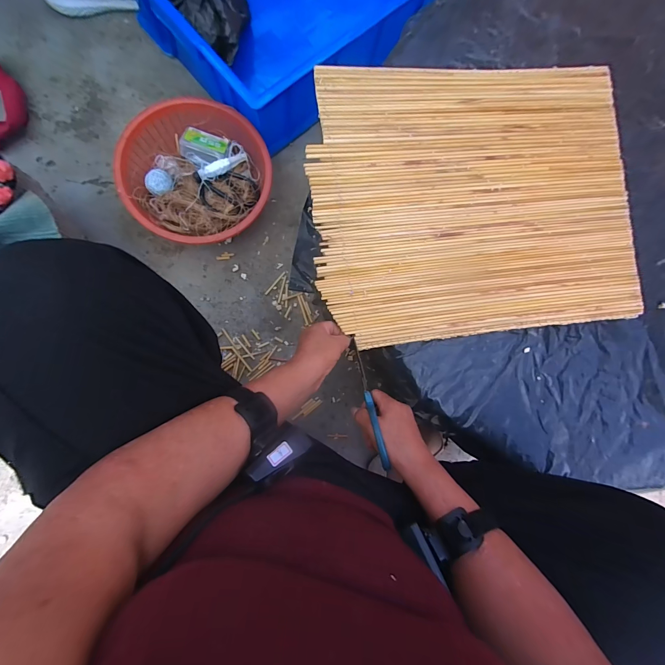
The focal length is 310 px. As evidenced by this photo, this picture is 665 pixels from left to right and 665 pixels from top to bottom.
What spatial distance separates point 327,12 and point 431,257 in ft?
2.402

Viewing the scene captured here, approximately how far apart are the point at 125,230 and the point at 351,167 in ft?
1.620

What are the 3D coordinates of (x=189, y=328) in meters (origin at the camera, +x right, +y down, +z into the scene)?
(-0.154, -0.005, 0.340)

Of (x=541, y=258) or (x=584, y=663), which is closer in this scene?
(x=584, y=663)

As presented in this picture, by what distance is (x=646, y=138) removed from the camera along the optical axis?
1.807ft

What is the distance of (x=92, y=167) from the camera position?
658 mm

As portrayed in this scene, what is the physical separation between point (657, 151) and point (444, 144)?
0.395 metres

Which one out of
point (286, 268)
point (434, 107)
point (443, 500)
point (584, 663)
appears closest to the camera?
point (584, 663)

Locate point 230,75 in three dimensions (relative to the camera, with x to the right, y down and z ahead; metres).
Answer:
(-0.182, -0.460, 0.562)

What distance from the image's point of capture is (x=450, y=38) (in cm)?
51.4

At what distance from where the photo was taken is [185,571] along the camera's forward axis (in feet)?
0.655

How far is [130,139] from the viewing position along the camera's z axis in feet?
1.909

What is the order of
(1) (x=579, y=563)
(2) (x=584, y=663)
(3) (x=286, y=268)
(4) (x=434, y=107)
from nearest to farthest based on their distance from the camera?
(2) (x=584, y=663), (1) (x=579, y=563), (4) (x=434, y=107), (3) (x=286, y=268)

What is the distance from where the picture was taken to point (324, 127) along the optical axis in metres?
0.470

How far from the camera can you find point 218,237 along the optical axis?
582 mm

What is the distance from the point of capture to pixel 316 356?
0.396 meters

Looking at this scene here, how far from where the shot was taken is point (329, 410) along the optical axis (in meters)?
0.676

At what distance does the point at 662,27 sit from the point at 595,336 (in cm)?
57.7

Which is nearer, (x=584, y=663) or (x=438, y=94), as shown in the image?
(x=584, y=663)

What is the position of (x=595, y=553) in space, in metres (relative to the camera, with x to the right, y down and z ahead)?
(0.317, 0.267, 0.380)

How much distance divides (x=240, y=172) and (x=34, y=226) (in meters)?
0.360

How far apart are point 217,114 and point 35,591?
721 millimetres

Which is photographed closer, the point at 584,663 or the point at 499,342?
the point at 584,663
